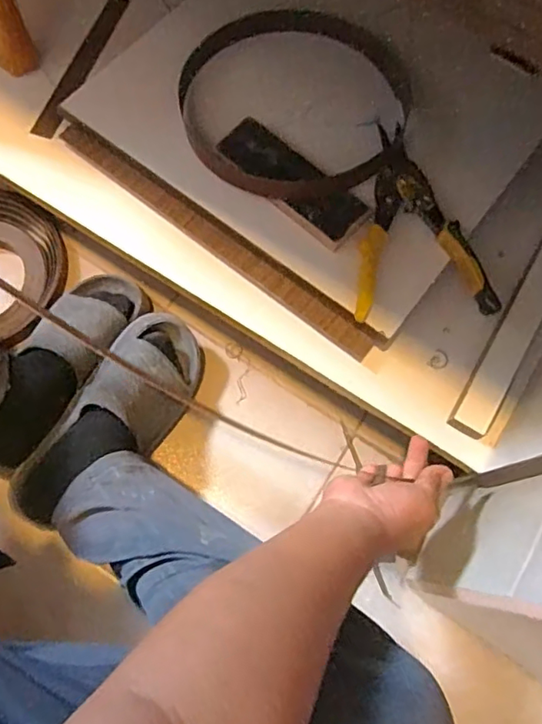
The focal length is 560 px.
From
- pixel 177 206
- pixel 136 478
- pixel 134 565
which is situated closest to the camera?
pixel 134 565

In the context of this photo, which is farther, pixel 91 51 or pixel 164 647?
pixel 91 51

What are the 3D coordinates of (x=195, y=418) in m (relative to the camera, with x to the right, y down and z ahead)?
(-0.096, 0.073, 0.711)

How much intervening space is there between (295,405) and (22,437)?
334mm

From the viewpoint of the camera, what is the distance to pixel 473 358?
1.994 ft

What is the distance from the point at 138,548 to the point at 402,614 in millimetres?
330

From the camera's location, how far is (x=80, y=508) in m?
0.55

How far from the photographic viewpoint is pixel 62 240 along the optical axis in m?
0.77

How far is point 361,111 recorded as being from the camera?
64.3cm

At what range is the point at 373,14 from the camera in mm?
687

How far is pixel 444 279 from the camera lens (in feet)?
1.97

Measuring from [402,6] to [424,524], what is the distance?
612 mm

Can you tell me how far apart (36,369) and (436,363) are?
0.45 m

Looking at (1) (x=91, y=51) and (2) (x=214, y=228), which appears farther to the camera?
(1) (x=91, y=51)

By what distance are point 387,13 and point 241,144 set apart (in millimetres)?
275

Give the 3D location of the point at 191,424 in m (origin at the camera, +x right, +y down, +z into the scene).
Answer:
(-0.101, 0.079, 0.710)

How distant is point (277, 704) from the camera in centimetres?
27.4

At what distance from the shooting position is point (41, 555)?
65.6cm

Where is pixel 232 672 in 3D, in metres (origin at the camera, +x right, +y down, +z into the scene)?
(-0.019, 0.152, 0.275)

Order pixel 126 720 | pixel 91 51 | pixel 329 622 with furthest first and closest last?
pixel 91 51 > pixel 329 622 > pixel 126 720

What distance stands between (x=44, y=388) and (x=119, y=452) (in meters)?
0.13

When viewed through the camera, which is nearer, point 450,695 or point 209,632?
point 209,632

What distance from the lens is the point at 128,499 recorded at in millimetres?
539
